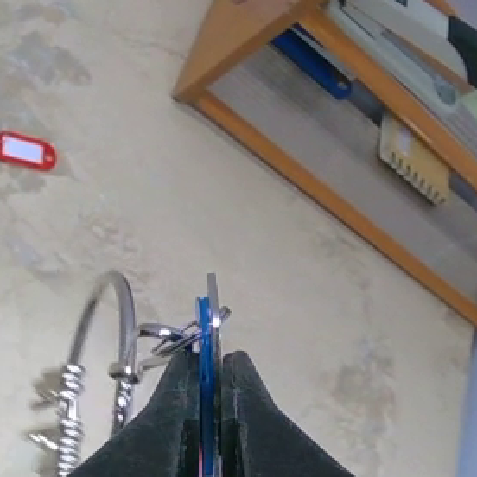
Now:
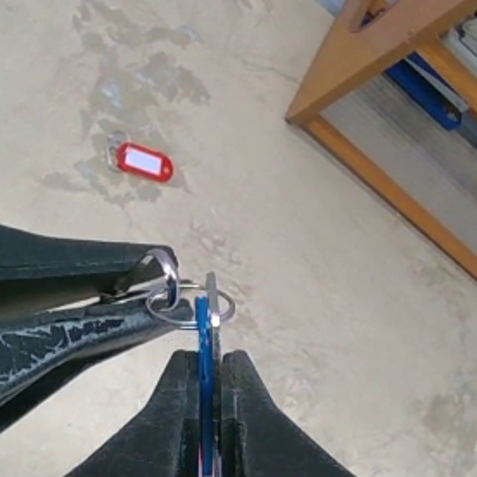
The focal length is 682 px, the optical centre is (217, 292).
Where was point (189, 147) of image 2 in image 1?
[72, 132]
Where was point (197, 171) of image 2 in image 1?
[83, 157]
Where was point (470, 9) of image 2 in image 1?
out of view
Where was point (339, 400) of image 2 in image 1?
hidden
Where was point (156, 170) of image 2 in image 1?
[38, 158]
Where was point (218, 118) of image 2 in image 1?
[101, 99]
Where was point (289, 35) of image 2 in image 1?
[171, 8]
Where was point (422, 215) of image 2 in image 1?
[318, 187]
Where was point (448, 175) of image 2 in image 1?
[341, 145]
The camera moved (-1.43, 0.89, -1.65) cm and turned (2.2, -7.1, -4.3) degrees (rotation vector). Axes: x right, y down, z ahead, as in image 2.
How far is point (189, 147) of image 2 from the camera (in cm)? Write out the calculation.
Match in image 1: (72, 132)
Lens distortion: small
Corrected for the turn = (72, 132) rotated by (-2.2, 7.1, 4.3) degrees = (170, 155)
Parallax in x = 170 − 189 = -19 px
Pixels from centre = 170 − 217 = -47 px
Depth = (focal length × move right − pixels from centre × move ahead) ÷ parallax = (682 × (-1.43) − (-47) × (-1.65)) ÷ (-19) = (-975.26 − 77.55) ÷ (-19) = -1052.81 ÷ (-19) = 55.4 cm
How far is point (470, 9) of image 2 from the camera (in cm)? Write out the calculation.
Match in image 1: out of view, so can't triangulate
Depth ≈ 44.1 cm
